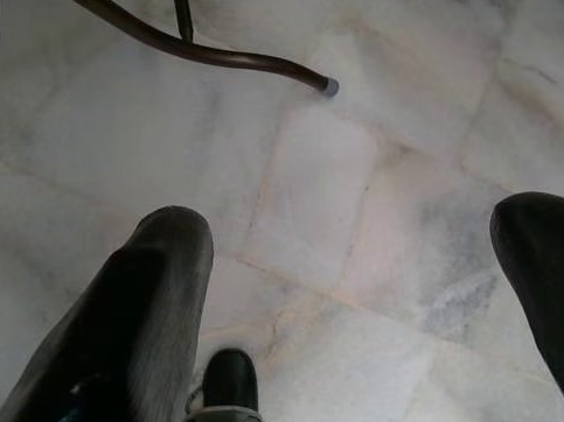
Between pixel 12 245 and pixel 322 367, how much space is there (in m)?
0.458

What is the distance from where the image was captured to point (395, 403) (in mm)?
653

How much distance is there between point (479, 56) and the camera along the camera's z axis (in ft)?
2.505

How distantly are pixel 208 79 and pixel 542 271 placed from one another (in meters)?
0.674

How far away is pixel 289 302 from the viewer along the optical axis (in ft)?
2.176

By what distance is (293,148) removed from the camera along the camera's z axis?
69.8 centimetres

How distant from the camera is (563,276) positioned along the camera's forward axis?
0.076 m

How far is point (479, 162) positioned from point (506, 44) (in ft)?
0.733

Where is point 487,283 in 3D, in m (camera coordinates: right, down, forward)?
(0.305, 0.109, 0.688)

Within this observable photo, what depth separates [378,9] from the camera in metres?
0.754

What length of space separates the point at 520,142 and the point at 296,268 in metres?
0.414

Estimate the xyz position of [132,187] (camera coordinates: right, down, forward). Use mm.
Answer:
(-211, -33, 672)

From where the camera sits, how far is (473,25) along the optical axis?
2.545ft

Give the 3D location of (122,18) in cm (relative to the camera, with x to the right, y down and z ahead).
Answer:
(-16.4, -19.8, 48.7)

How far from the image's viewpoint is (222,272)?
664 millimetres

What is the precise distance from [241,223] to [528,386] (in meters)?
0.477

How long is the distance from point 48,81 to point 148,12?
179 mm

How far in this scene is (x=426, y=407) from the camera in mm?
655
